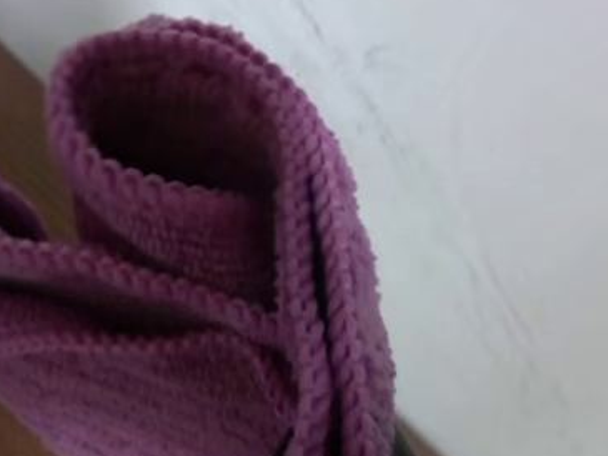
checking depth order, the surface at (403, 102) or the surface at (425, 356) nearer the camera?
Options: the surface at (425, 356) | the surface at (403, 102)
the surface at (403, 102)
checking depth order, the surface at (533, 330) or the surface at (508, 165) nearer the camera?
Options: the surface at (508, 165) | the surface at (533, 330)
the surface at (508, 165)
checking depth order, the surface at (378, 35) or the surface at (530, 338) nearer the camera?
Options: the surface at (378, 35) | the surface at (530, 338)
the surface at (378, 35)
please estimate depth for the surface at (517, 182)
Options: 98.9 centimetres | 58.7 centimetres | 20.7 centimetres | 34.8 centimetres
34.8 centimetres
